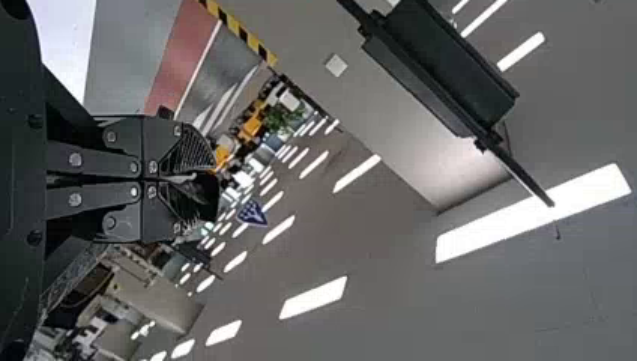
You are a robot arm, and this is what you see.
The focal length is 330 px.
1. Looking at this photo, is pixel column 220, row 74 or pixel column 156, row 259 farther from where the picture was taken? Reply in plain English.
Pixel column 156, row 259 is farther.
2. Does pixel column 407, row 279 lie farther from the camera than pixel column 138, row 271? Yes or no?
no
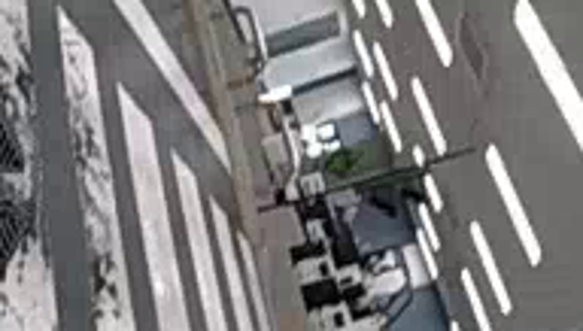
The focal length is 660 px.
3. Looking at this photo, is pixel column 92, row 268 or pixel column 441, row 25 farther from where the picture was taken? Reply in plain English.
Pixel column 441, row 25 is farther.
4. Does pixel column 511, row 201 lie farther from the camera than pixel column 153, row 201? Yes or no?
yes
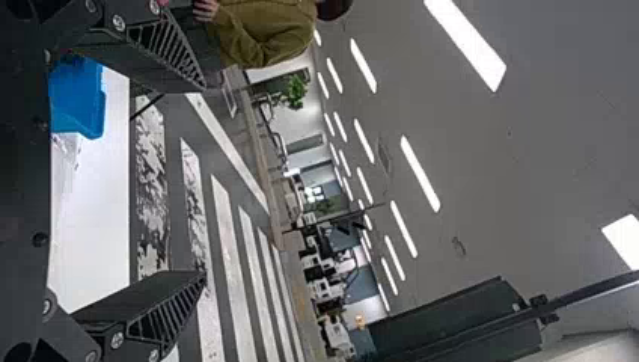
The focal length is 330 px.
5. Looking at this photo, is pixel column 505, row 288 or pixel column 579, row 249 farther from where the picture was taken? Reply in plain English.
Pixel column 579, row 249 is farther.
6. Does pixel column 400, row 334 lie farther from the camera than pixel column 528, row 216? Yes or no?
no
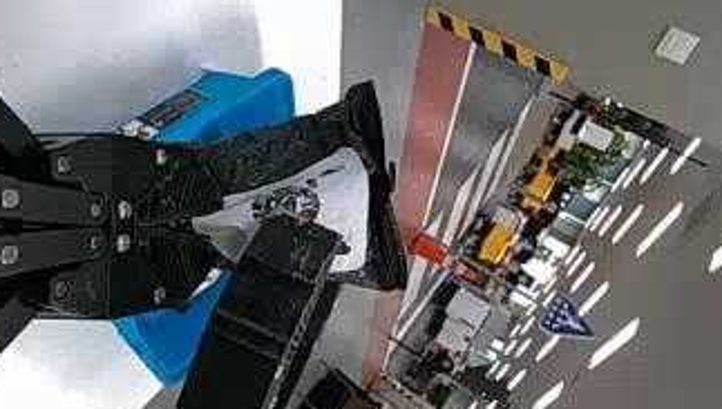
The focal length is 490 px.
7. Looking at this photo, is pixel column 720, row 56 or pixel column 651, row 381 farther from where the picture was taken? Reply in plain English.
Pixel column 651, row 381 is farther.
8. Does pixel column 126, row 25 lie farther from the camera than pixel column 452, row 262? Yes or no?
no
